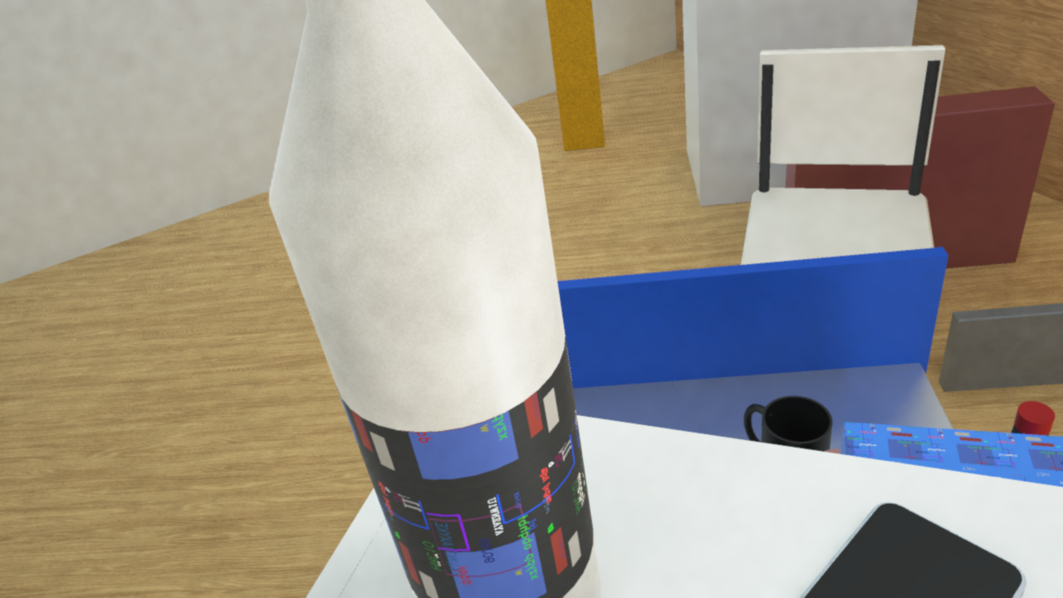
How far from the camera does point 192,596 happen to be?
2019mm

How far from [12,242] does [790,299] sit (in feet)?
10.928

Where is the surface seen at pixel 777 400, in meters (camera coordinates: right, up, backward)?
(0.295, -0.122, -0.996)

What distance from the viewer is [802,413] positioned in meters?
1.007

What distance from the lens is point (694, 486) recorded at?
0.442 metres

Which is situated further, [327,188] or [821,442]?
[821,442]

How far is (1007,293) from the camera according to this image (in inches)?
98.72

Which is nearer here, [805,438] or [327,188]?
[327,188]

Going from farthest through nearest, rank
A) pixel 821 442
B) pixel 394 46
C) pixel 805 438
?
pixel 805 438 → pixel 821 442 → pixel 394 46

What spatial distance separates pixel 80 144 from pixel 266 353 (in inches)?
52.14

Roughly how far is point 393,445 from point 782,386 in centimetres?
96.5

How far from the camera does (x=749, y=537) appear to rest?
0.412m

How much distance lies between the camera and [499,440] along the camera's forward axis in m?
0.288

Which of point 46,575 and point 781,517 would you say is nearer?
point 781,517

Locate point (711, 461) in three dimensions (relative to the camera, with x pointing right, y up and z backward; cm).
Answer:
(9.8, -8.9, -45.5)

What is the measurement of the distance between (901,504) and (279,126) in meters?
3.596

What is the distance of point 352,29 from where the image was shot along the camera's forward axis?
22.7 centimetres

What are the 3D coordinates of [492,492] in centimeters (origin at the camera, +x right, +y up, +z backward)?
(-1.4, -7.0, -30.1)

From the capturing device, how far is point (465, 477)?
294 mm

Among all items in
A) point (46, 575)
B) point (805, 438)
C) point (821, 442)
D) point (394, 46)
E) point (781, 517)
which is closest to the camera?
point (394, 46)

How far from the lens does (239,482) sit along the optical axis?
7.571ft

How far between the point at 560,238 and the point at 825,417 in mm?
2169

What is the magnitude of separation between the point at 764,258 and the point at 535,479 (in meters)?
1.825
